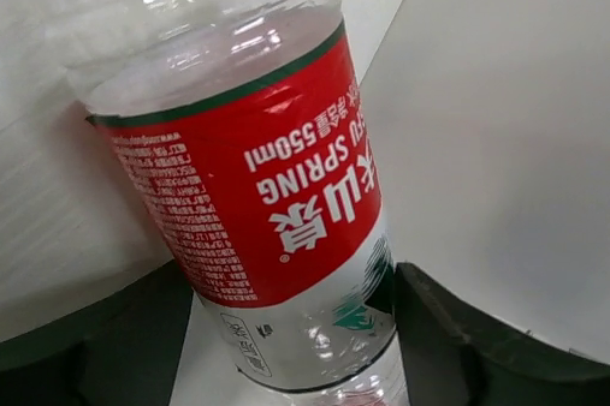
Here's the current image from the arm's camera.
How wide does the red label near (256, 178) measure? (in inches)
Approximately 2.0 in
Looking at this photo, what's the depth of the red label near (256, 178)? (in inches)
Approximately 3.6 in
